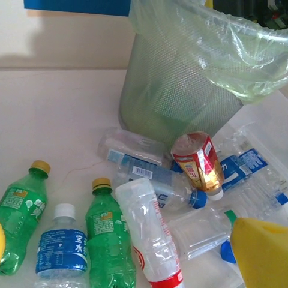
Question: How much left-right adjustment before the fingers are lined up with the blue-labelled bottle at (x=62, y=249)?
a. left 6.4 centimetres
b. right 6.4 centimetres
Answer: a

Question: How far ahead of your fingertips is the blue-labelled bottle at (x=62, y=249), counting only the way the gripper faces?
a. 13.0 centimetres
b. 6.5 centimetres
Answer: a

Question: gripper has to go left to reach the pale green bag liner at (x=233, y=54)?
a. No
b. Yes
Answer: a

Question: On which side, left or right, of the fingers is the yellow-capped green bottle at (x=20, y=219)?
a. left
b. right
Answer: a

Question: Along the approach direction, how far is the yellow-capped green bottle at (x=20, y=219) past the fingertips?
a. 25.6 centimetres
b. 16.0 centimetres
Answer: b

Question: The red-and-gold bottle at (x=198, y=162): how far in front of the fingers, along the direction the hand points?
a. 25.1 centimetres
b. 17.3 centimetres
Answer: a

